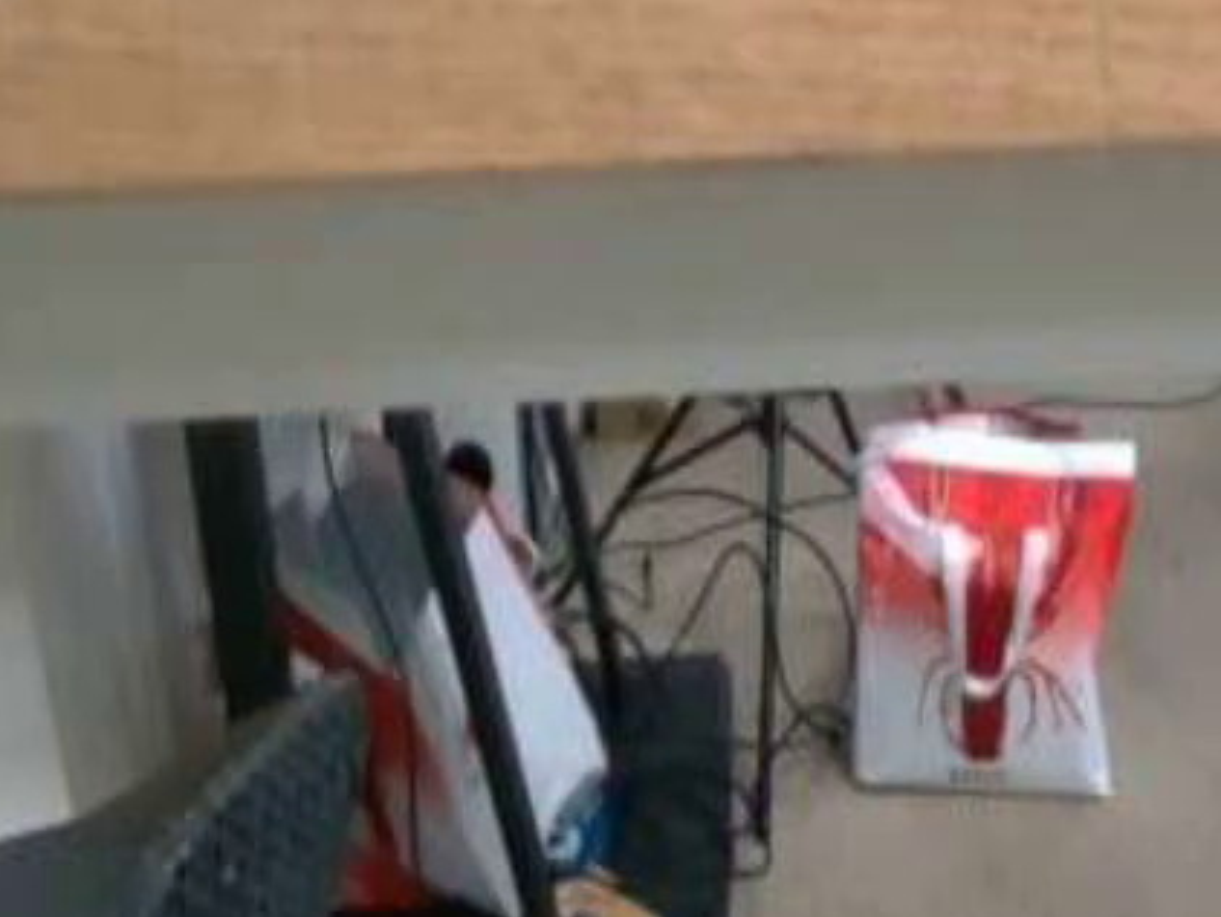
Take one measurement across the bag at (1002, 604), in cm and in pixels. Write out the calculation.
Real size ≈ 27.6 cm
Edge pixels: (860, 598), (1105, 609)
Size in the image = √((1105 − 860)² + (609 − 598)²) = 245 px
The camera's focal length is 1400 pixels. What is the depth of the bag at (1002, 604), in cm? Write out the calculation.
Depth = focal length × real size / size in the image = 1400 × 27.6 / 245 = 157.7 cm
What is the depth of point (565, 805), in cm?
127.3
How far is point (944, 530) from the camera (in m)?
1.567
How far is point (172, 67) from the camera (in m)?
0.167
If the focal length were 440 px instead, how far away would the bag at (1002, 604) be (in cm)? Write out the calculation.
Depth = focal length × real size / size in the image = 440 × 27.6 / 245 = 49.6 cm
